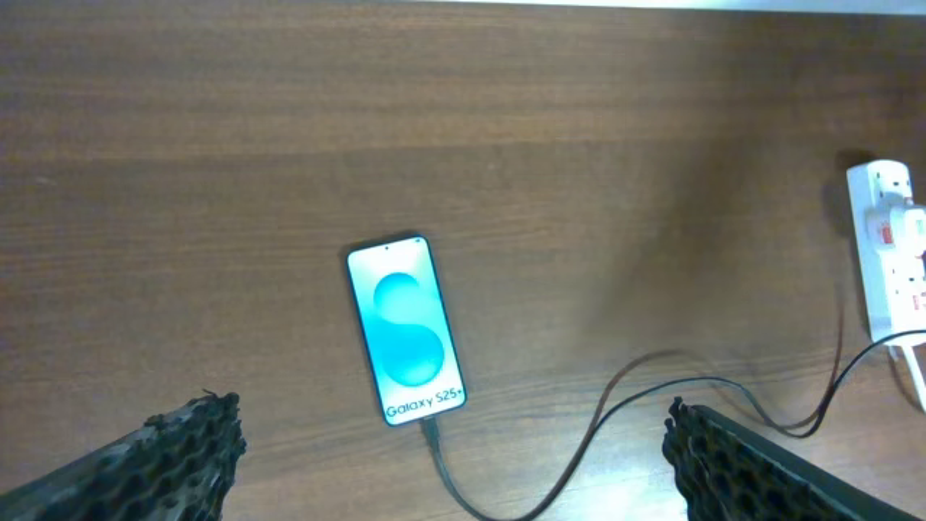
The phone is roughly 7.4 cm across.
The camera is separated from the phone by 42.0 cm.
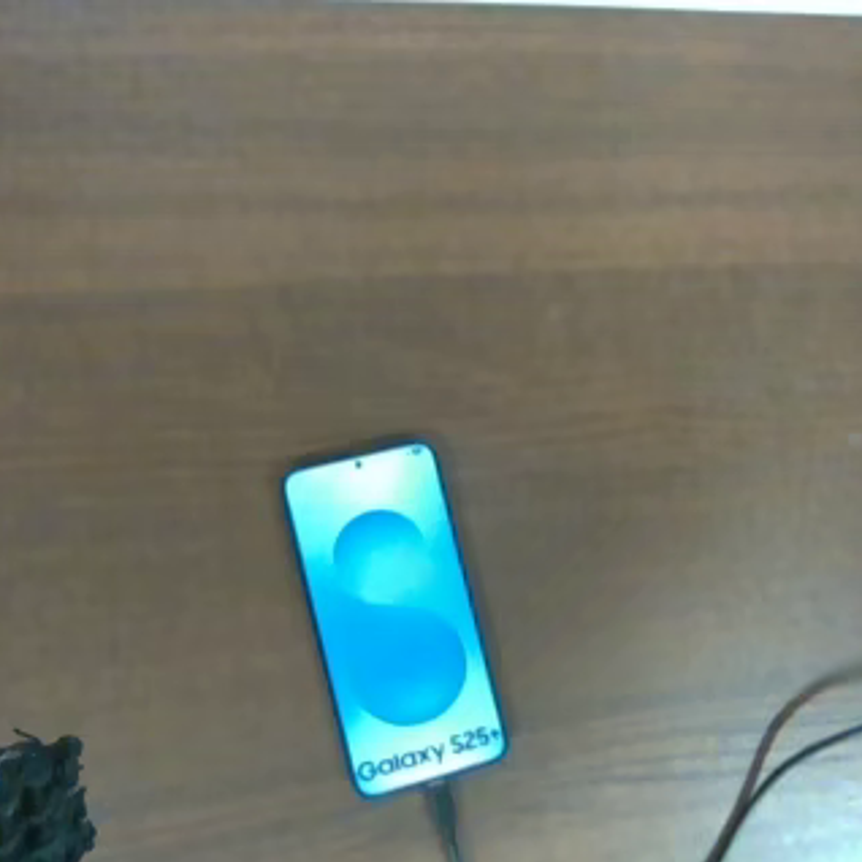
The camera is separated from the phone by 42.0 cm.
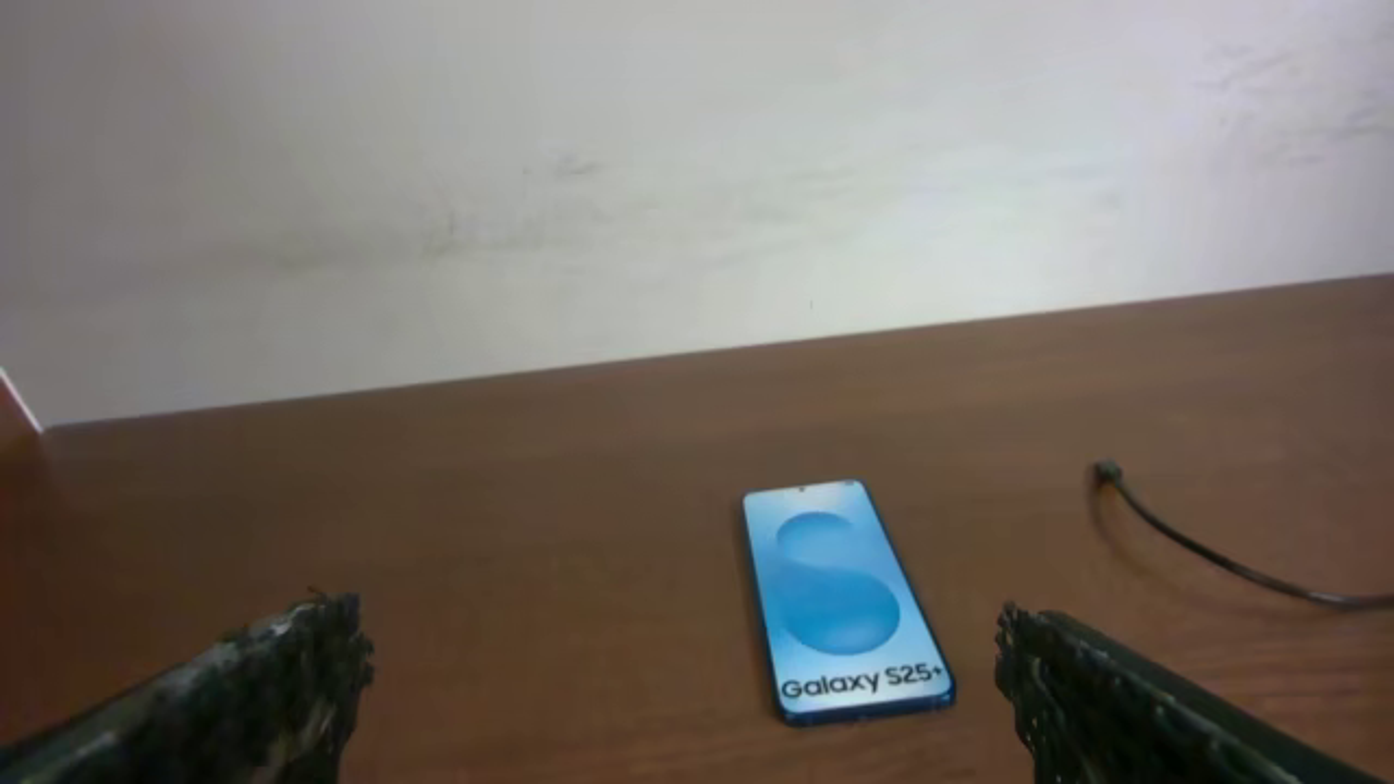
The camera is separated from the phone by 30.7 cm.
